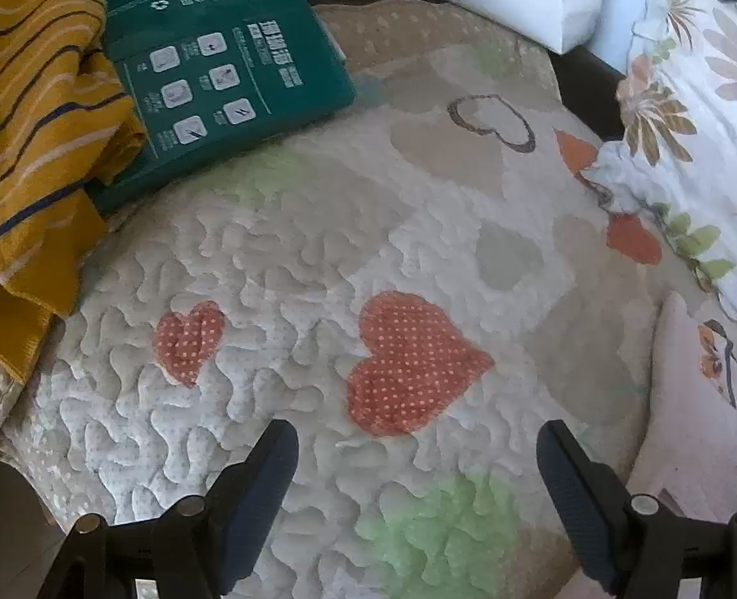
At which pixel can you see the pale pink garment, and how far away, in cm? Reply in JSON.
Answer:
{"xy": [704, 435], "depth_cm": 24.7}

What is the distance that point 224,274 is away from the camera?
0.222m

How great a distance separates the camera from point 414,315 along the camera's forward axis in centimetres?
24.3

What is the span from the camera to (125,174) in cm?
21.7

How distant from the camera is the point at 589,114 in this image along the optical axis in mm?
483

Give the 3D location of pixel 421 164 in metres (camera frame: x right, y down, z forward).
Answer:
(0.043, -0.116, 0.321)

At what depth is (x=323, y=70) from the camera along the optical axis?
0.293 meters

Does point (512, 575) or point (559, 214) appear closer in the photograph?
point (512, 575)

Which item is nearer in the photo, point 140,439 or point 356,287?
point 140,439

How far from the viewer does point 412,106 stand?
1.207 feet

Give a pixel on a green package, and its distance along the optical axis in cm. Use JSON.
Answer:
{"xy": [212, 64], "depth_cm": 24.4}

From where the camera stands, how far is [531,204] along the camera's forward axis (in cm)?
33.6

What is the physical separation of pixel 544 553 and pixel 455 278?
190 mm

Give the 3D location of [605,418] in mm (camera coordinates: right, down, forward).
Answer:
(173, 87, 240)

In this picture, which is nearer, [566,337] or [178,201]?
[178,201]

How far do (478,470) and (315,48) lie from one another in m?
0.343

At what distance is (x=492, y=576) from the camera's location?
0.534ft

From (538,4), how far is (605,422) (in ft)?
1.790

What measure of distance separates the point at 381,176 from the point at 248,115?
0.379 ft
